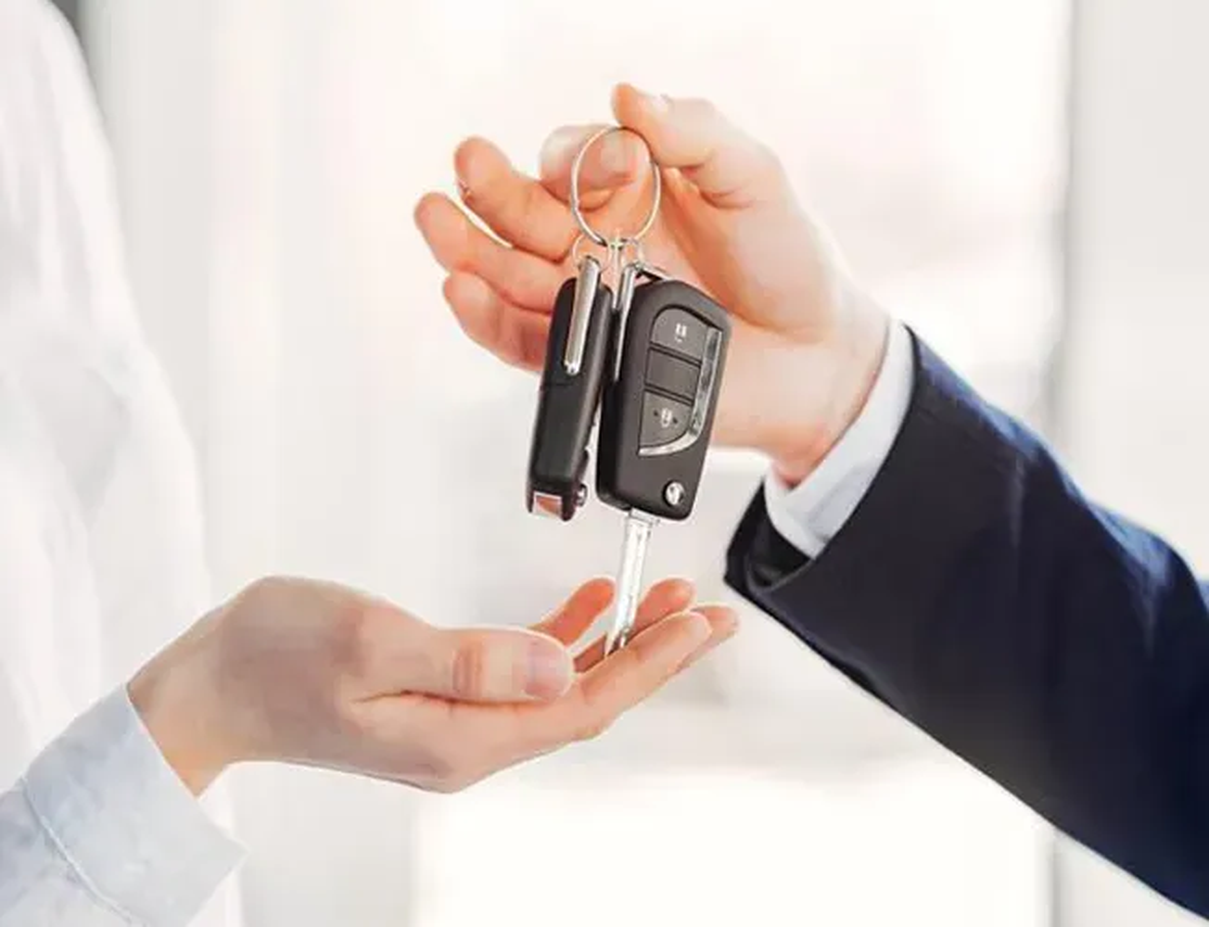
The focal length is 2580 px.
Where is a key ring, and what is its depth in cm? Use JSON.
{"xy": [577, 204], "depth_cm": 79.6}
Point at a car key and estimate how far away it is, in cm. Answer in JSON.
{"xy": [655, 416], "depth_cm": 75.1}
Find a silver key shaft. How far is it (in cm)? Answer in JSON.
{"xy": [629, 579], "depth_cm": 76.2}
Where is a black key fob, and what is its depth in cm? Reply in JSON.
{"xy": [570, 393], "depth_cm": 73.1}
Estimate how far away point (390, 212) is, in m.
1.100
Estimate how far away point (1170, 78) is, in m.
1.122
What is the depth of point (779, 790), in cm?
113.5
